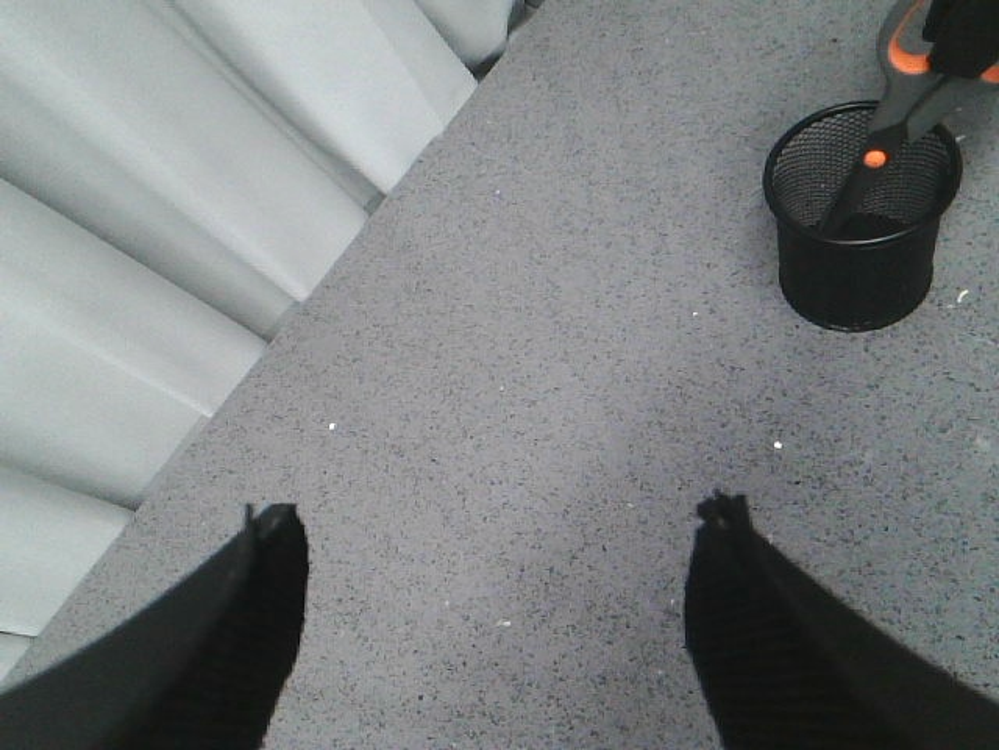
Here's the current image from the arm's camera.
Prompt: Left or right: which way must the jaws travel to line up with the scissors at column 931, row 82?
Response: Right for the scissors at column 931, row 82.

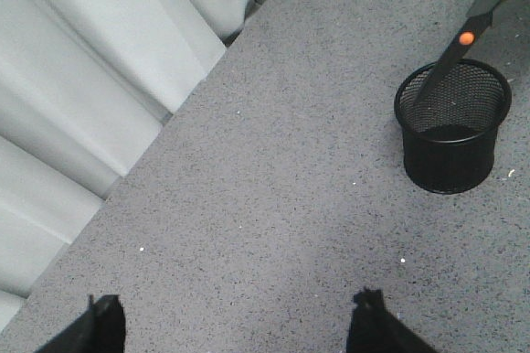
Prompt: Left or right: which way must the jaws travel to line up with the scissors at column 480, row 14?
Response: Right for the scissors at column 480, row 14.

